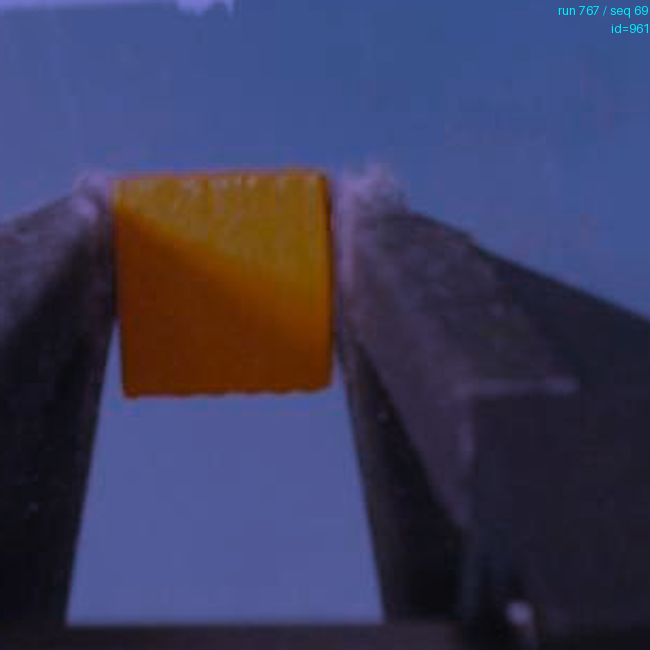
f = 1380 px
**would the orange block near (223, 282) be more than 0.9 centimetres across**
yes

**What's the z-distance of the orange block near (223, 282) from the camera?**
14.1 centimetres

